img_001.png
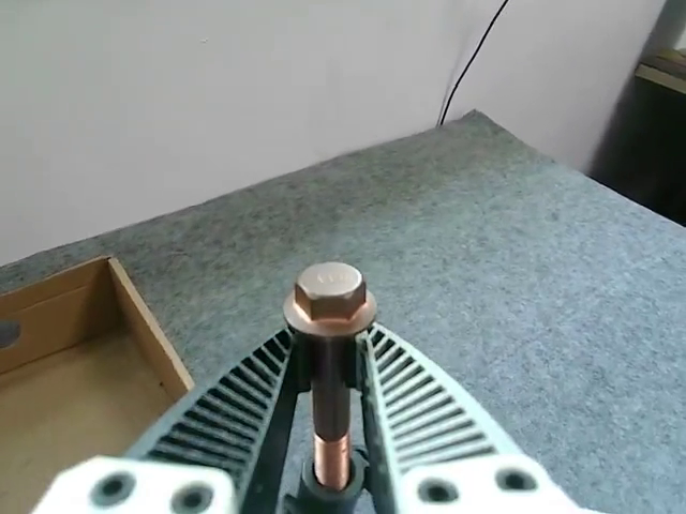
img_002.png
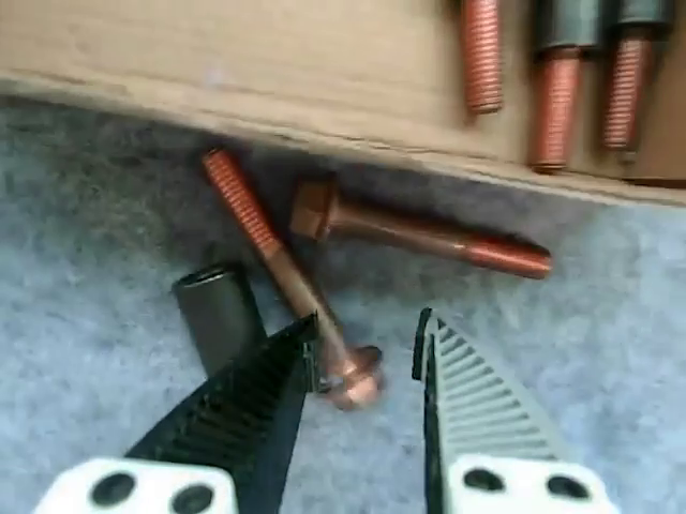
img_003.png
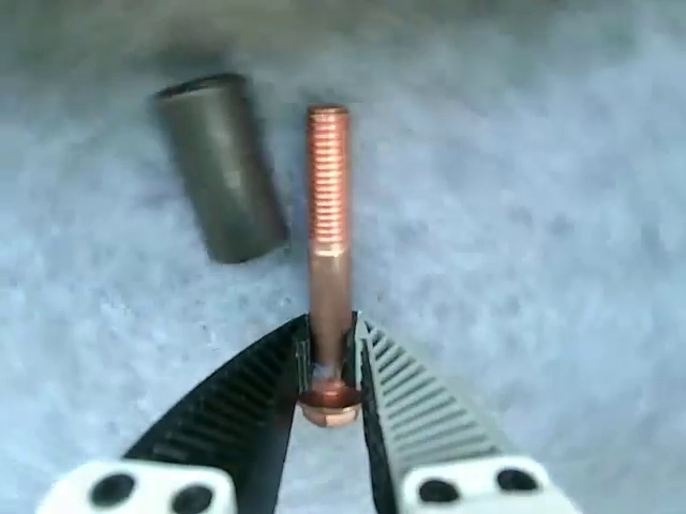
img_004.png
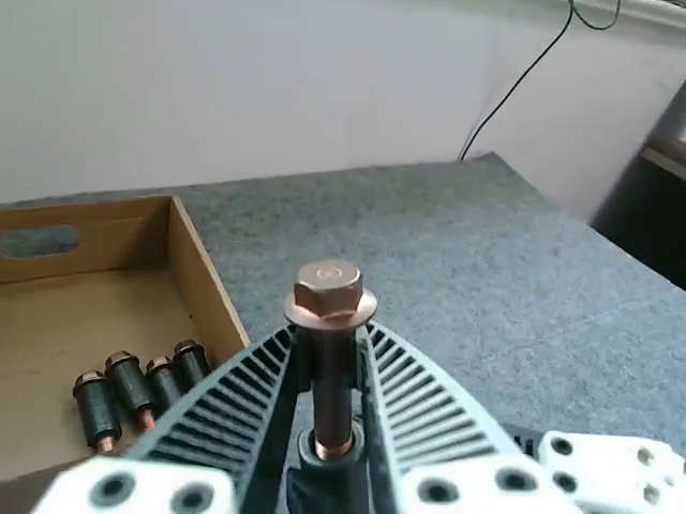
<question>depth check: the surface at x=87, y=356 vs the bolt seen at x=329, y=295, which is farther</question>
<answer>surface at x=87, y=356</answer>
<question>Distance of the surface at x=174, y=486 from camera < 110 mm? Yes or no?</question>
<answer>Yes.</answer>
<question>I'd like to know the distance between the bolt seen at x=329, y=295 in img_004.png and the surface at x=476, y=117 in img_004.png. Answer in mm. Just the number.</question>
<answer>613</answer>
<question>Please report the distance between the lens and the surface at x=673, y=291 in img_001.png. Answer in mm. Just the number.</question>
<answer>445</answer>
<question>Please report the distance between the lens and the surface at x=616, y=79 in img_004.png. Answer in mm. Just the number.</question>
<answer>783</answer>
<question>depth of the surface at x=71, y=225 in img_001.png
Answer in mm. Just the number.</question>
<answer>405</answer>
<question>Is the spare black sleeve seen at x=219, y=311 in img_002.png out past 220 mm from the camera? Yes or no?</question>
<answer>No.</answer>
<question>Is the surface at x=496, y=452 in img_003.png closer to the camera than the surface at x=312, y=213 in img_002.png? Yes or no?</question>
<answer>Yes.</answer>
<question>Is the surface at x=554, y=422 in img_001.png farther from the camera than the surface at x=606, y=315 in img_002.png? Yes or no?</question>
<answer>Yes.</answer>
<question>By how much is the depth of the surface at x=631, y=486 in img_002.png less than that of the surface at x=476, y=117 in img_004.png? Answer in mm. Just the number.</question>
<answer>505</answer>
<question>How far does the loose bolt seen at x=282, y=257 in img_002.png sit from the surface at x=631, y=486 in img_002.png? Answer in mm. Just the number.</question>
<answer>130</answer>
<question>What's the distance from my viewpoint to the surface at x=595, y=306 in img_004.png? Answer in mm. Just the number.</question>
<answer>491</answer>
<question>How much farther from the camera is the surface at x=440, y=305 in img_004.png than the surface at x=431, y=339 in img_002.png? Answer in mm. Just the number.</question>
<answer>324</answer>
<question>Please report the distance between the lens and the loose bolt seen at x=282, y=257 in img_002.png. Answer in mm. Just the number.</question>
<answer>118</answer>
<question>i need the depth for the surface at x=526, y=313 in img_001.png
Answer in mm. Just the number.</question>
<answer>409</answer>
